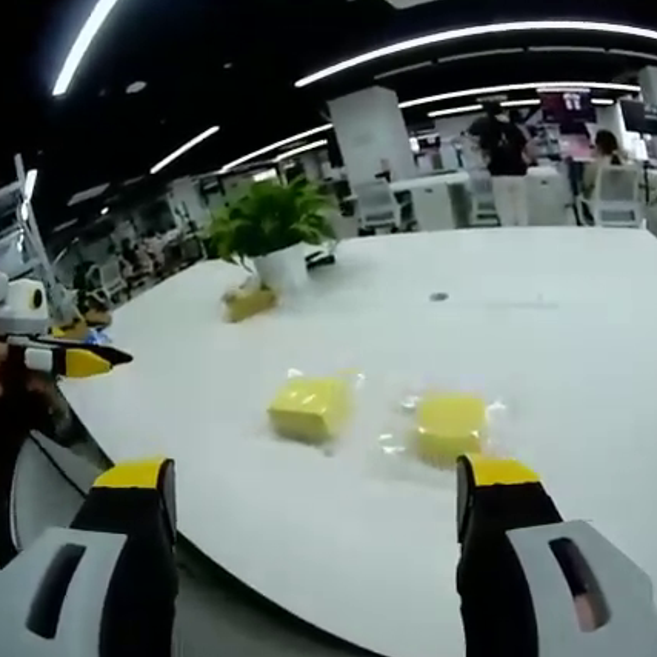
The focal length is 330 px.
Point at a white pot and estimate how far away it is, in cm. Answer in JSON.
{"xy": [279, 270], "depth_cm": 85.9}
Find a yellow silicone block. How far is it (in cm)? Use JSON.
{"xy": [310, 408], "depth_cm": 37.6}
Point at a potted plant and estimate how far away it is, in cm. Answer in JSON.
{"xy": [266, 225], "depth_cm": 75.1}
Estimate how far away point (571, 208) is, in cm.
225.3
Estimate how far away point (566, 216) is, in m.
2.277
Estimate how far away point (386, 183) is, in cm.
325.2
